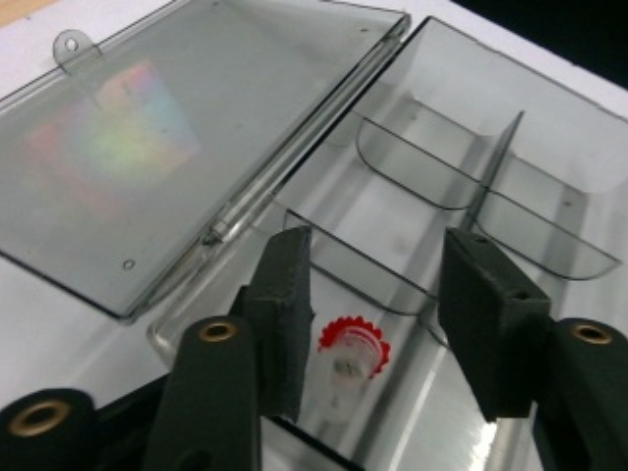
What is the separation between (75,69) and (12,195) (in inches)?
2.73

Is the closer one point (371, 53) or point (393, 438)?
point (393, 438)

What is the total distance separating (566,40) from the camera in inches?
11.92

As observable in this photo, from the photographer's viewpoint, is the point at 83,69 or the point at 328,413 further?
the point at 83,69

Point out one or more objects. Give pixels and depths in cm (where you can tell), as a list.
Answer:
- red ridged cap (346,324)
- clear plastic organiser box (560,197)
- hinged lid (108,167): 17.2 cm

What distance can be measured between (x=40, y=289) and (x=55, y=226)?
0.079ft

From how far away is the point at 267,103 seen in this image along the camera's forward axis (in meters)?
0.203

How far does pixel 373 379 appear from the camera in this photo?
0.476 feet

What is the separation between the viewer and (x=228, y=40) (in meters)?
0.222

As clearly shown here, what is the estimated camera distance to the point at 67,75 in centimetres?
19.3

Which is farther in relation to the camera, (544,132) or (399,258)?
(544,132)

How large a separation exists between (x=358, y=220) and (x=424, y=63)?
91mm

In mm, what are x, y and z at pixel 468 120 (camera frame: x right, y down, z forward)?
(80, -60, 216)

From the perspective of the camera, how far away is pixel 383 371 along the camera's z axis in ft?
0.481

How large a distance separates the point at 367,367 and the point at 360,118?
0.321 feet

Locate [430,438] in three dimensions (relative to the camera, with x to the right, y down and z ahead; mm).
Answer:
(39, 68, 139)

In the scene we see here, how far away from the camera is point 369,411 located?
13.9 centimetres

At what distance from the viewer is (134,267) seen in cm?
15.3
